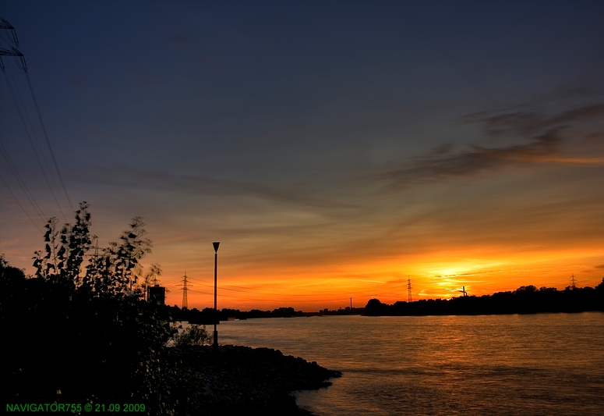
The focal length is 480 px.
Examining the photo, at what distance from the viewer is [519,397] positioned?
47.7 m

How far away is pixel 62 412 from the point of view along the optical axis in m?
10.5

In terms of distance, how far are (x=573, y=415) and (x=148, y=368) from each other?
39559mm

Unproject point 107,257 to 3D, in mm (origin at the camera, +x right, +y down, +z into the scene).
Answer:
(-5484, 1382, 13445)

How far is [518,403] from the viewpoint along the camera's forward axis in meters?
44.8

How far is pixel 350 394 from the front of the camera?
152 feet

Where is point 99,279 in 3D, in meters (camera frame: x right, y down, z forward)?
(-5.61, 1.96, 13.23)

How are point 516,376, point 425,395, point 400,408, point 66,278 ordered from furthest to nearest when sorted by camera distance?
point 516,376, point 425,395, point 400,408, point 66,278

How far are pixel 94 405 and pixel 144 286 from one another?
136 inches

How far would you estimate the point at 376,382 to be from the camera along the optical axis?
55.3 meters

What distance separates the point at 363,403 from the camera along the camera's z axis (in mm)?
42469

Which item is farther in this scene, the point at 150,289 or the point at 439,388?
the point at 439,388

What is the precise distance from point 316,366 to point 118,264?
46.4 metres

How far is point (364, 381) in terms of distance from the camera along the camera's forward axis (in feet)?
184

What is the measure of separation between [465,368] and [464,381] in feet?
53.7

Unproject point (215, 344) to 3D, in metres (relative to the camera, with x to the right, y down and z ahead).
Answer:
(-8.52, 13.44, 47.06)

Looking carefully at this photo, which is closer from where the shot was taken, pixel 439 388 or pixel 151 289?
pixel 151 289

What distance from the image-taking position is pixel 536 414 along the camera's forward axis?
39.9 metres

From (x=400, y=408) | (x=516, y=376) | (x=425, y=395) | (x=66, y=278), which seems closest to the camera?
(x=66, y=278)

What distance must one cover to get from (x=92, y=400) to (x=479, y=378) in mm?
60600

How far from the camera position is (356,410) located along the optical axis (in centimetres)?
3941

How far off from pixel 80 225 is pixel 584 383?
61521 millimetres

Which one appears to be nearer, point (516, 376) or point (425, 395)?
point (425, 395)
